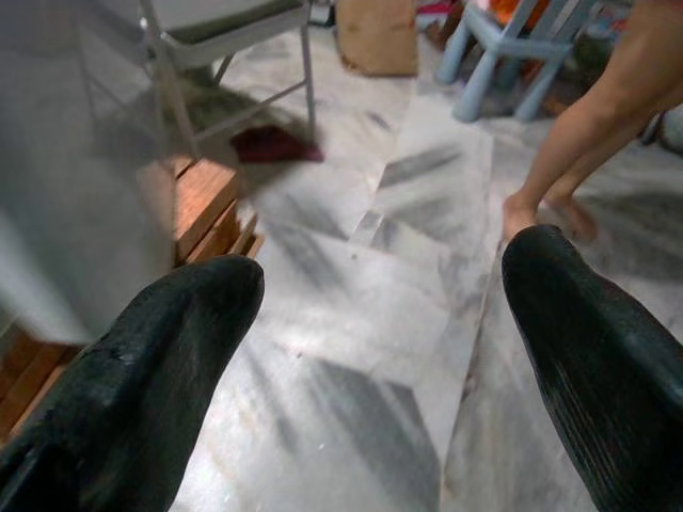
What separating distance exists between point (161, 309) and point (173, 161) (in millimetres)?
818

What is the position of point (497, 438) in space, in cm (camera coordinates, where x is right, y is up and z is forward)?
(29.1, -35.3, 82.6)

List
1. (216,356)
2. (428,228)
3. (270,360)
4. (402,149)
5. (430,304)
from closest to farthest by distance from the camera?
(216,356) < (270,360) < (430,304) < (428,228) < (402,149)

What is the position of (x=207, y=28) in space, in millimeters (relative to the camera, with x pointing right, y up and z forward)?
(-258, 426, 848)

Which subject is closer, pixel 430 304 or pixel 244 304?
pixel 244 304

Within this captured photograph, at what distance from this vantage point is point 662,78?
850mm

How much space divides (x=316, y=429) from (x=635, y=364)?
78.8cm

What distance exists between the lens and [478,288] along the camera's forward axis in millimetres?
1035

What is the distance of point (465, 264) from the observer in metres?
1.079

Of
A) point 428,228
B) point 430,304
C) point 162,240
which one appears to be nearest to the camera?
point 162,240

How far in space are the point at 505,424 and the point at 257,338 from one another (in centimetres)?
50.5

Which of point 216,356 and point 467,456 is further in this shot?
point 467,456

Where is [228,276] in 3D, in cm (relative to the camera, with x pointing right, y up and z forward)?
(-2.3, -0.5, 8.9)

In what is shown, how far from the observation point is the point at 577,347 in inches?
2.86

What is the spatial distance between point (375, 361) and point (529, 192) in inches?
23.56

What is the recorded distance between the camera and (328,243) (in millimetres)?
1045

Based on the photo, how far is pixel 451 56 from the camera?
5.234 feet

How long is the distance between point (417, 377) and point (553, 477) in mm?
291

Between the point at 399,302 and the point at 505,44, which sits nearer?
the point at 399,302

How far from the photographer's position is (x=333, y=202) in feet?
3.734

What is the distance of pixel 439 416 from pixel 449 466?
8.6 cm

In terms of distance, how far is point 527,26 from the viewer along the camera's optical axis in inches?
53.53

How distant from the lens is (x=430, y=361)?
2.947 ft
